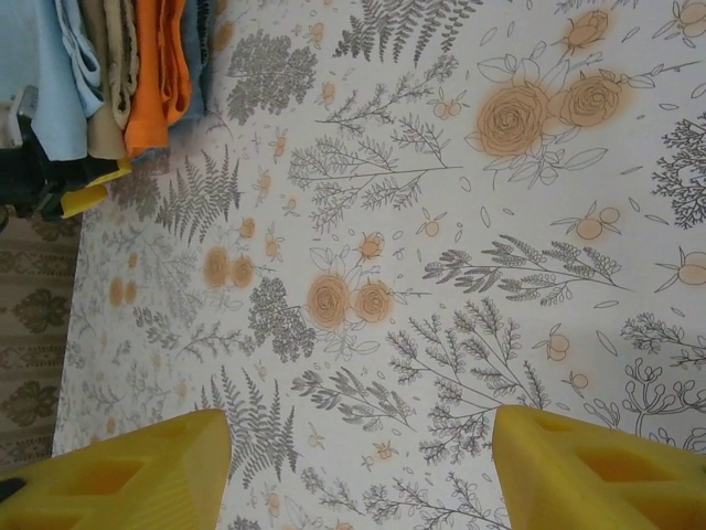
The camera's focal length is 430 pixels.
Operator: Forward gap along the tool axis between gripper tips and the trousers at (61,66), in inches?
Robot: 13.4 in
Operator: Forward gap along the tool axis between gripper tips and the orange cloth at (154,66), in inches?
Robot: 14.7 in
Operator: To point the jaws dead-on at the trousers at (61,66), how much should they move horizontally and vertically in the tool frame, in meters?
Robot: left: 0.255 m, up: 0.071 m
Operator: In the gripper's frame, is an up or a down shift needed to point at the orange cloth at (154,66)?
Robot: up
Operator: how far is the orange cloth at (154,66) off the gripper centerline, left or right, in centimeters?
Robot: left: 18.7 cm
